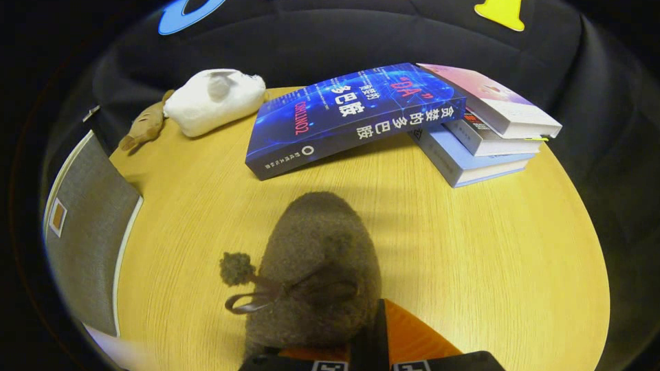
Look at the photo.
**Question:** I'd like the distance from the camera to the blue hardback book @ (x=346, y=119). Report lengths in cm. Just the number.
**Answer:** 23.7

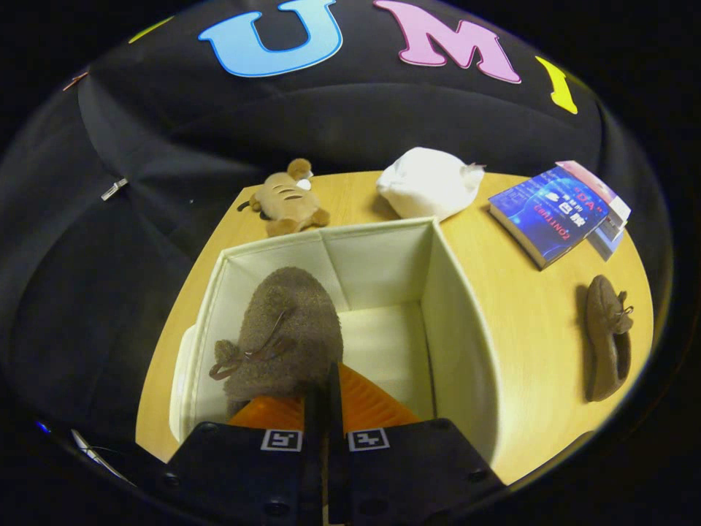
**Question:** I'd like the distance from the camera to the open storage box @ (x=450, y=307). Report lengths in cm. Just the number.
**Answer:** 17.6

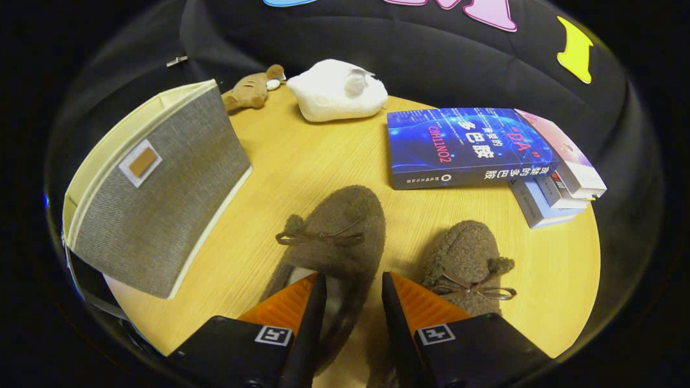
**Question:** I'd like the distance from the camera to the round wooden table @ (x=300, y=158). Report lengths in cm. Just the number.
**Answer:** 33.8

